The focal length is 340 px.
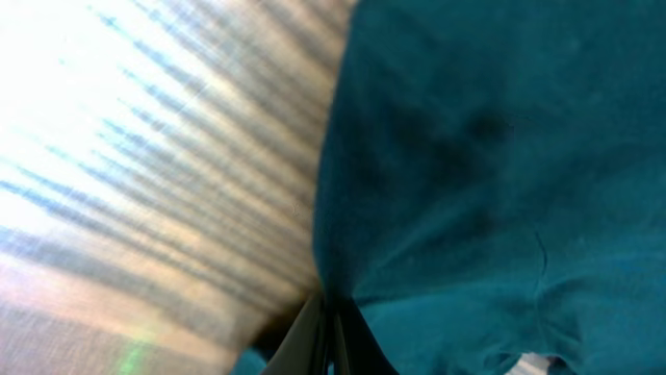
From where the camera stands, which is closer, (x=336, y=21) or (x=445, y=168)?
(x=336, y=21)

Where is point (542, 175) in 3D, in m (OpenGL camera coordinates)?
(0.066, 0.004, -0.106)

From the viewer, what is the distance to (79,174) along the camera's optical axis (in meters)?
0.093

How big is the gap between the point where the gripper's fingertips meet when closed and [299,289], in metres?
0.035

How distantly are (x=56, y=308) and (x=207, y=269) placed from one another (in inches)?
2.21

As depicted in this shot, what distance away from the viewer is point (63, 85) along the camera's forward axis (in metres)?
0.080

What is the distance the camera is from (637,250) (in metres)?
0.128

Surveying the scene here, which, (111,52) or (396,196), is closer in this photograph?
(111,52)

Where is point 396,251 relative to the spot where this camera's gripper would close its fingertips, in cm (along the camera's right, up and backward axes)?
(2.2, 1.3, -1.8)

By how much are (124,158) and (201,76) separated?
0.108ft

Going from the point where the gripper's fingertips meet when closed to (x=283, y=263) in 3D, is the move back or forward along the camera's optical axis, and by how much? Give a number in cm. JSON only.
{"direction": "forward", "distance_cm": 2.4}

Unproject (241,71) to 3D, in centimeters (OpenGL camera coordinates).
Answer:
(-2.2, 2.9, -8.3)

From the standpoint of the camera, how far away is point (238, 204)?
104 mm

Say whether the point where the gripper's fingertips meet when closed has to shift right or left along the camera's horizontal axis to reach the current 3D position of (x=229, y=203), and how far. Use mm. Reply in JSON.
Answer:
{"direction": "left", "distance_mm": 31}

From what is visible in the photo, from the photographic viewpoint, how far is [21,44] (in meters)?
0.074

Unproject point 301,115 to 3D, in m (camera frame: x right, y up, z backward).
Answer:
(-0.009, 0.020, -0.091)

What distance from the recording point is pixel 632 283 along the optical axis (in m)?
0.142

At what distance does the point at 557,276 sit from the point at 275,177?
0.116 m

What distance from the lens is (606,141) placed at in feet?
0.332

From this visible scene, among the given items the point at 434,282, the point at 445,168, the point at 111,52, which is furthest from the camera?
the point at 434,282

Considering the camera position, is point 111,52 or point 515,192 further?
point 515,192

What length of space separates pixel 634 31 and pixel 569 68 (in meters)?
0.016

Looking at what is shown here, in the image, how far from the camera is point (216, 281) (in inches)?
4.75

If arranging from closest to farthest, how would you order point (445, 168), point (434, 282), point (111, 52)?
point (111, 52) → point (445, 168) → point (434, 282)

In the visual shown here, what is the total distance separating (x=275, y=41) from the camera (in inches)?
3.14

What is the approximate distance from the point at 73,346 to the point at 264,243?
0.091 metres

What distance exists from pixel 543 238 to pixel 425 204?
0.163 feet
